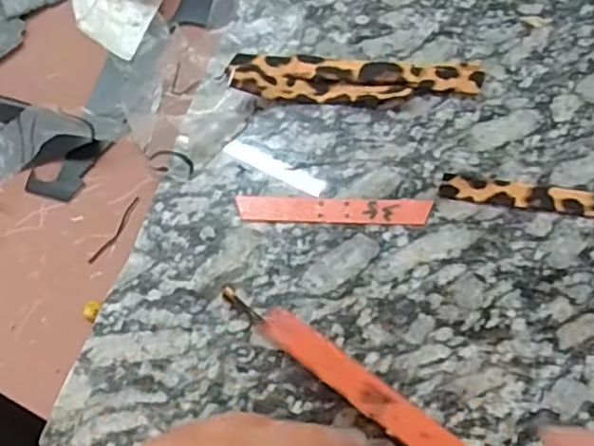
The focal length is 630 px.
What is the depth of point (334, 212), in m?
0.280
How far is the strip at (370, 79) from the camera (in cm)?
29.7
